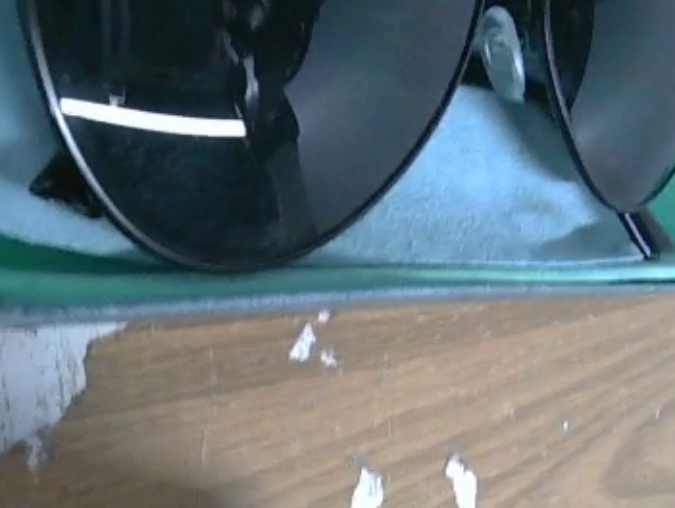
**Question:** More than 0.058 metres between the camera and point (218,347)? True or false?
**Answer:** True.

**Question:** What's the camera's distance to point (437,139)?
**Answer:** 12.1 centimetres.

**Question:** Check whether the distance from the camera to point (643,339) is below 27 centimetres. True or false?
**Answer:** True.

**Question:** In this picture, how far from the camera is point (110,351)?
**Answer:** 8.5 centimetres.

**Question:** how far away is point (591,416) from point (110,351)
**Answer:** 10.8 centimetres.

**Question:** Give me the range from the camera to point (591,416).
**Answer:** 15.7 centimetres.

